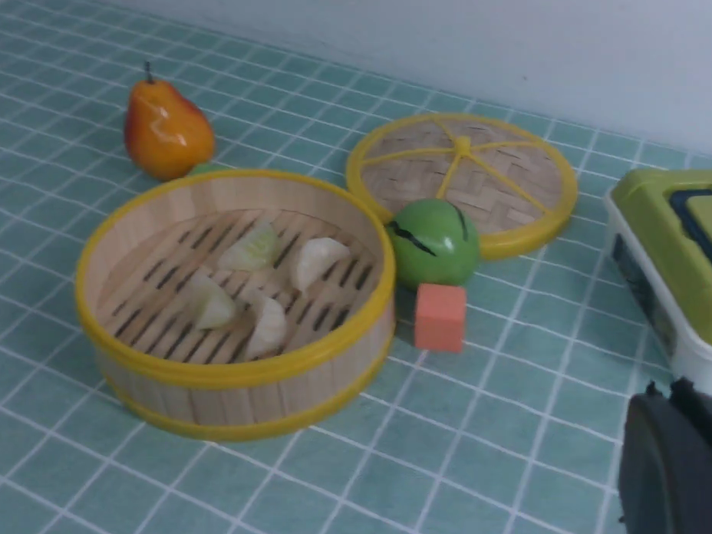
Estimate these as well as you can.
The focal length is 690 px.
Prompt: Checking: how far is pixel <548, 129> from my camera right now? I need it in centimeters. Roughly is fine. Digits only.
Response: 79

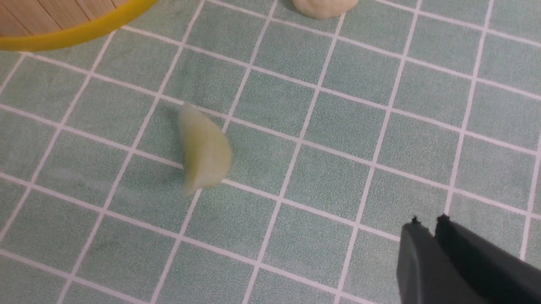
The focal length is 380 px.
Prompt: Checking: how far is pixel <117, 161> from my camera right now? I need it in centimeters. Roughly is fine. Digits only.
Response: 25

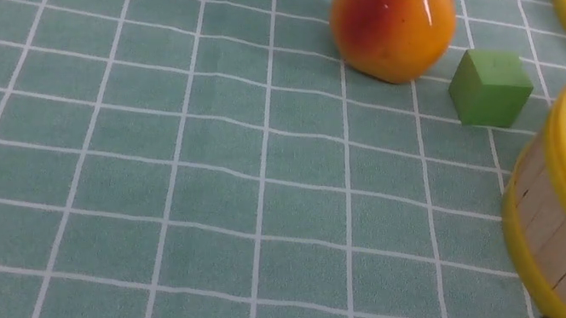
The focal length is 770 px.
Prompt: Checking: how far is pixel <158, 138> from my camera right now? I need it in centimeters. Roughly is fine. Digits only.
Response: 43

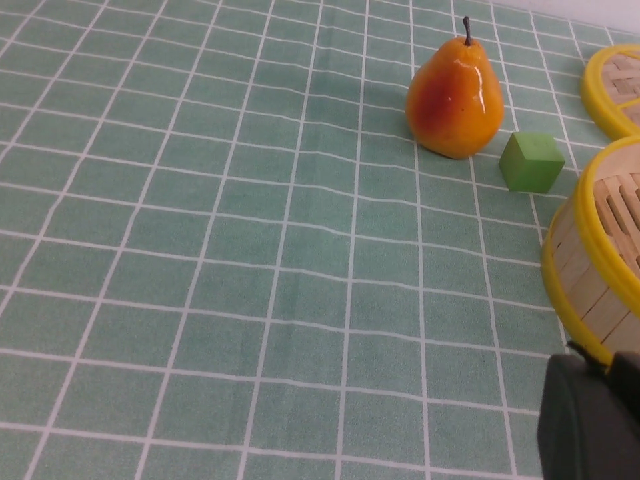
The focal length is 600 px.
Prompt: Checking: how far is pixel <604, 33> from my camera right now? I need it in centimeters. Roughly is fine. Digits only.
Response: 69

